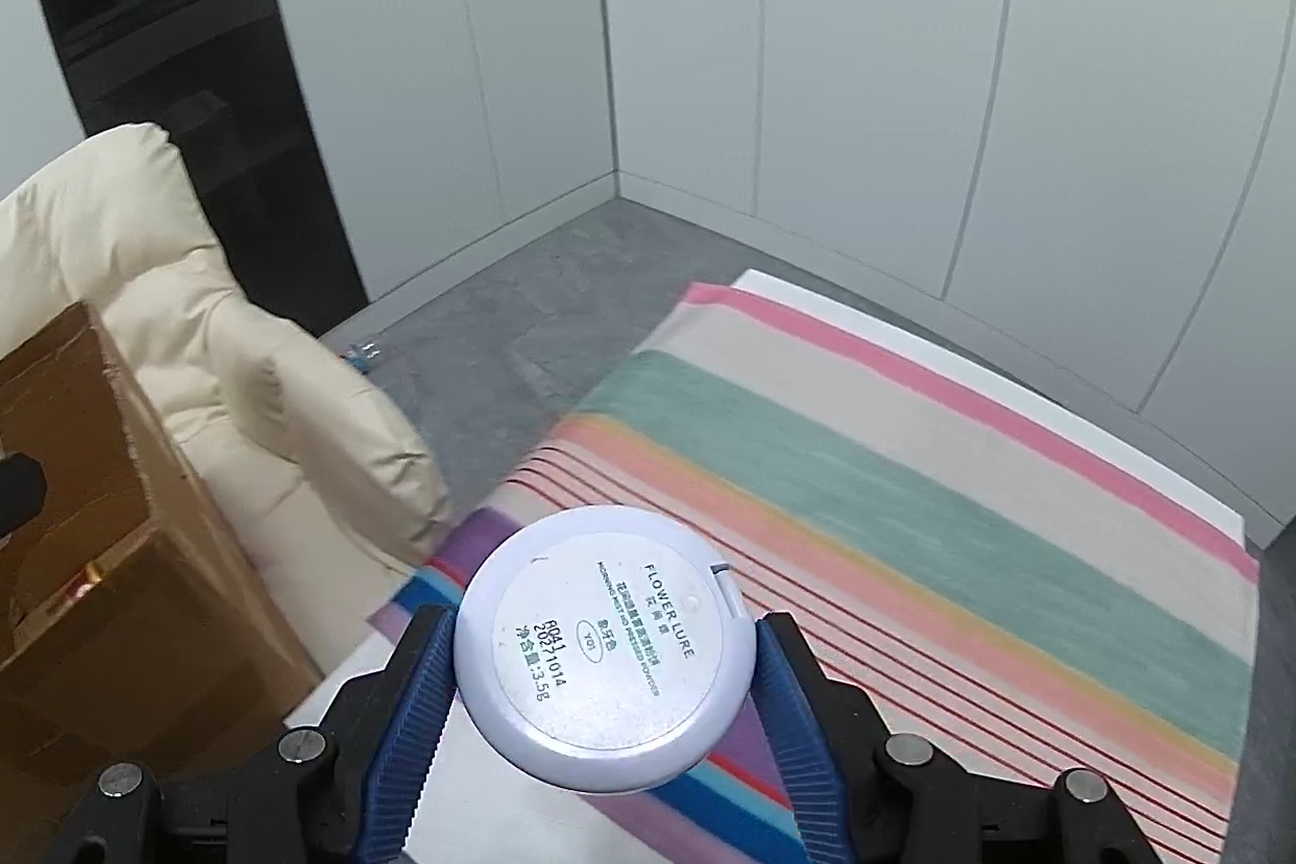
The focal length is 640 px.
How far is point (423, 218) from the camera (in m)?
1.25
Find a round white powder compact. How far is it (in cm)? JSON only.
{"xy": [604, 635], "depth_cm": 10.9}
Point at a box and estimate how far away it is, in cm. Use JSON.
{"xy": [123, 630], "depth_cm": 21.8}
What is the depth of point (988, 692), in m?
0.31
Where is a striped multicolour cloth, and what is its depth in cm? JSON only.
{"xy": [1026, 601], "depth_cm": 34.3}
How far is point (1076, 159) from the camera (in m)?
0.75
